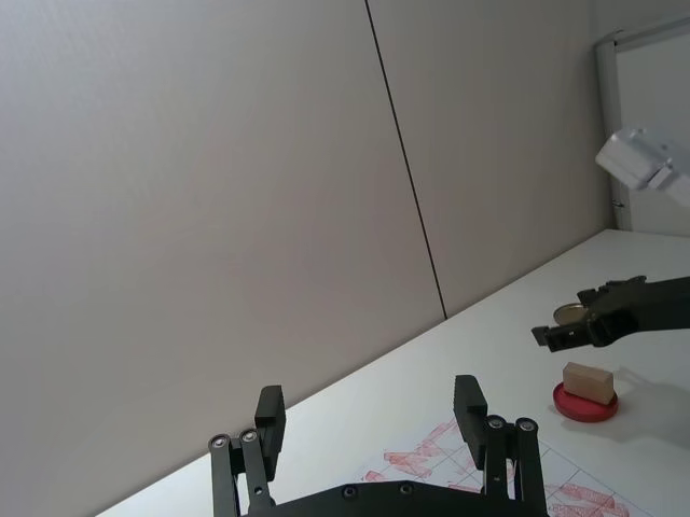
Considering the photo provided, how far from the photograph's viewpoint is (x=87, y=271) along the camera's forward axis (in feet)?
1.533

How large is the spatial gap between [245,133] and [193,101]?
6.8 centimetres

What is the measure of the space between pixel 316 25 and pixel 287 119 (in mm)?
129

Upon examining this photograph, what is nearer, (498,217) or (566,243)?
(498,217)

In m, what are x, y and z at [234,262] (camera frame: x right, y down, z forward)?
(-0.143, 0.013, 0.541)

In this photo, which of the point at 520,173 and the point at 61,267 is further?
the point at 520,173

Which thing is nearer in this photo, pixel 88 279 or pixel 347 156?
pixel 88 279

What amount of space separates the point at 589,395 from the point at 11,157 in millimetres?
645

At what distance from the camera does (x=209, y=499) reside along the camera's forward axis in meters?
0.474

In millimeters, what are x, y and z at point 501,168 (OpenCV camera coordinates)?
(268, -144, 731)

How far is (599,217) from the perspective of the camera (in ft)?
2.881

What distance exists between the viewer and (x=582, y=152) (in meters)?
0.826

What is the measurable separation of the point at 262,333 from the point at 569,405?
376 mm

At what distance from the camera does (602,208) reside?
876mm

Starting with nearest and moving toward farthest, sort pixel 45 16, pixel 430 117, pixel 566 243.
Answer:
pixel 45 16 < pixel 430 117 < pixel 566 243

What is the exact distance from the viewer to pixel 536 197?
78.1 centimetres

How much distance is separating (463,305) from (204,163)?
0.476 meters

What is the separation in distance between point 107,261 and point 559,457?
1.685ft

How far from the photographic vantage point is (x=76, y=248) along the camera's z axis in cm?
45.9

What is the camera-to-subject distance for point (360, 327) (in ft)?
2.102

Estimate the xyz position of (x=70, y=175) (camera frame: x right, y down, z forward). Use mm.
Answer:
(-294, -82, 448)

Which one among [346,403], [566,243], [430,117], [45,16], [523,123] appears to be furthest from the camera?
[566,243]

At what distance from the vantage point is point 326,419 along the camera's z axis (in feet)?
1.806
